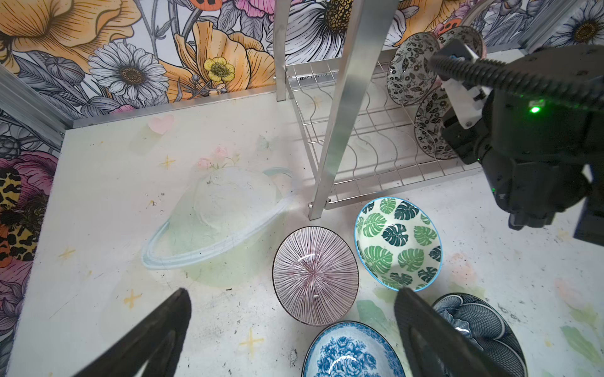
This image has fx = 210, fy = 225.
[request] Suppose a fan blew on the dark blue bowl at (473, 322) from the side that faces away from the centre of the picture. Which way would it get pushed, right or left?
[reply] Left.
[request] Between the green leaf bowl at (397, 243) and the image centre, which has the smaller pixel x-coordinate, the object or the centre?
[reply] The centre.
